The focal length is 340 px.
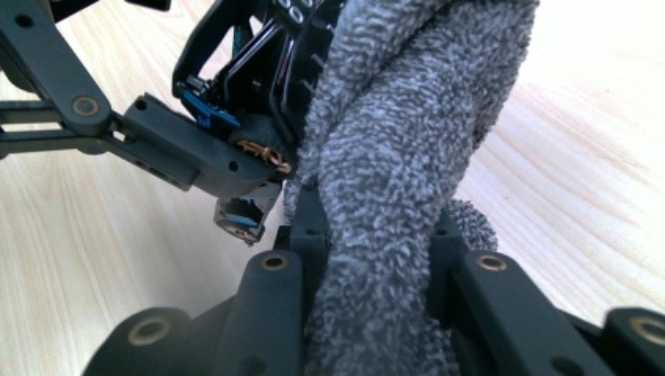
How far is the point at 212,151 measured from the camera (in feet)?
0.307

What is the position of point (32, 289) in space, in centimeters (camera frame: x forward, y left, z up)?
(24.0, 21.3, -7.2)

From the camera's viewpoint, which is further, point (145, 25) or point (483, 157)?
point (145, 25)

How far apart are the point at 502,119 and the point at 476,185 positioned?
5.9 centimetres

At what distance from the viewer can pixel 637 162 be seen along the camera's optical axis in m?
0.215

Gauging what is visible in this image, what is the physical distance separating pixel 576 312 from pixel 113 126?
22.7 cm

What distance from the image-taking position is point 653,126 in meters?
0.224

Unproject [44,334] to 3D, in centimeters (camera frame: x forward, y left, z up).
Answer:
(22.3, 18.9, -9.7)

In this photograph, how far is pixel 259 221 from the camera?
6.26 inches

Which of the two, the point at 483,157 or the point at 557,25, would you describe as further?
the point at 557,25

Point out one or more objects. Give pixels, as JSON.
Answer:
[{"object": "fuzzy grey terry cloth", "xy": [392, 157]}]

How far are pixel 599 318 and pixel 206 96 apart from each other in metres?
0.219

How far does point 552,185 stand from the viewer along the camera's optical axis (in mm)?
216

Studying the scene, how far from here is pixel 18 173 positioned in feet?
0.967

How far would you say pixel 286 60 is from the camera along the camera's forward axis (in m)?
0.106

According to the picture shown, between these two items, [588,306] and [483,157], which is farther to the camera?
[483,157]

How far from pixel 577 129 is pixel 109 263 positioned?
1.115ft

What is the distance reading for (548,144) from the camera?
230 millimetres
